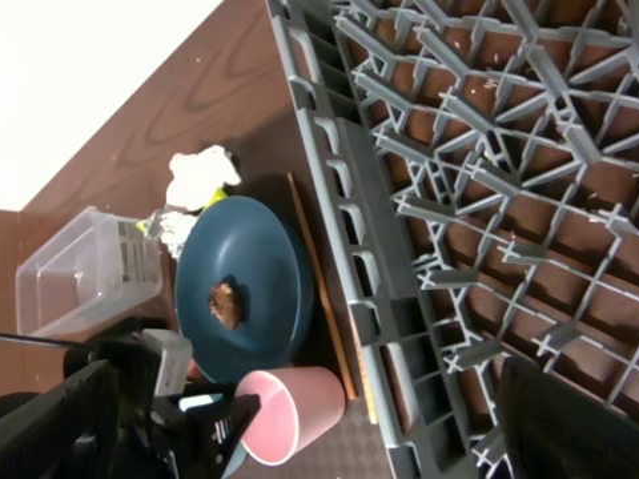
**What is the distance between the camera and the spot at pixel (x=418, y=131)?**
37.9 centimeters

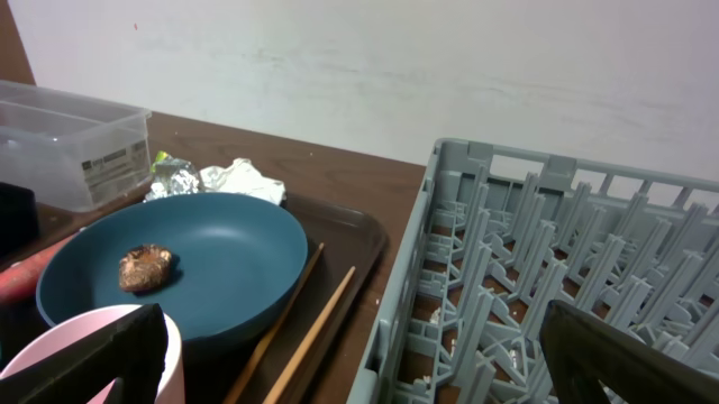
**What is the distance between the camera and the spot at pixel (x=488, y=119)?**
55.7 centimeters

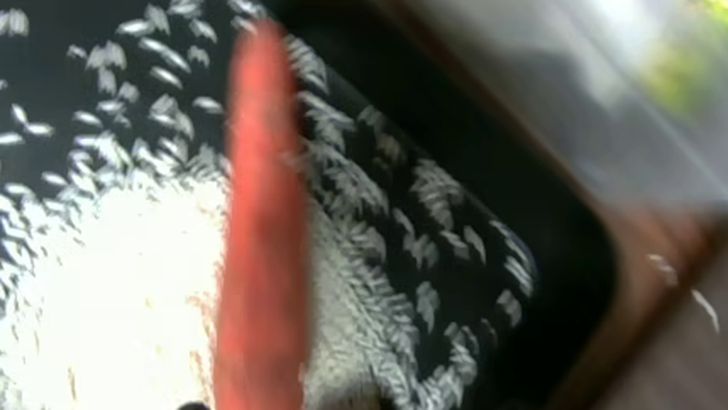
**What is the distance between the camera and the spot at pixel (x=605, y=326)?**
22.4 centimeters

